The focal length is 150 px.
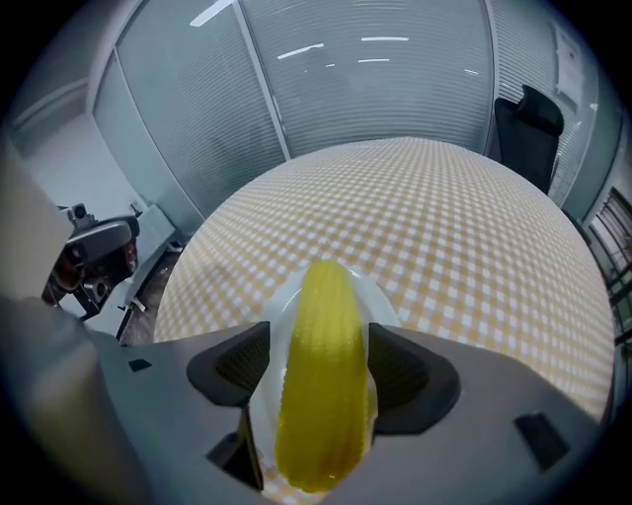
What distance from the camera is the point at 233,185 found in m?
0.942

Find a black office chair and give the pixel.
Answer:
(527,128)

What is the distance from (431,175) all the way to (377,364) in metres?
0.363

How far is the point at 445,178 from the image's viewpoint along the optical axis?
23.9 centimetres

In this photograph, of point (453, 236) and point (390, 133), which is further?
point (390, 133)

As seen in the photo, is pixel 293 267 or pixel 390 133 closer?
pixel 293 267

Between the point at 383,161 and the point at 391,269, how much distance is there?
1.107ft

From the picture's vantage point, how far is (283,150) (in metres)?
0.702

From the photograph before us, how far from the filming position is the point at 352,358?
76 mm

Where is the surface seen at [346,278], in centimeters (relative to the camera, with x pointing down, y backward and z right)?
(1.9, -10.6, 2.2)

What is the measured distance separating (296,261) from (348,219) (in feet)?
0.319

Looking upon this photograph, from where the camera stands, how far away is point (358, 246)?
0.578ft

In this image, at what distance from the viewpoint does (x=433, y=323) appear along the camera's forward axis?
10.2 cm

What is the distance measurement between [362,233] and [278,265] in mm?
116

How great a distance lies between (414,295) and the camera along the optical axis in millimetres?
123

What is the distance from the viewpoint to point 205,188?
1003 millimetres

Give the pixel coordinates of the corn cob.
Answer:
(322, 395)

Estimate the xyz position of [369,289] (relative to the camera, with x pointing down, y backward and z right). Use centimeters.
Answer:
(2.9, -11.1, 4.2)
